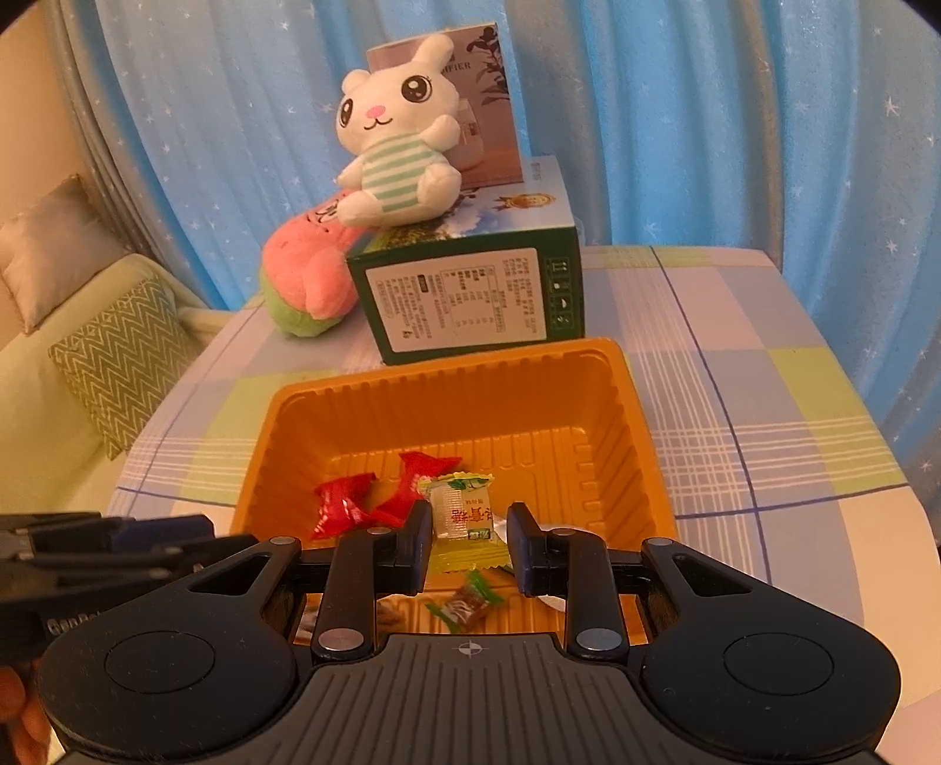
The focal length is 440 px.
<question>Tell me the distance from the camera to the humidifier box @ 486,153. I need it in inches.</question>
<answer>16.0 in</answer>
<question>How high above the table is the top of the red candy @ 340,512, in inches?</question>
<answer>1.4 in</answer>
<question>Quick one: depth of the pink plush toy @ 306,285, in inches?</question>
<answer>17.4 in</answer>
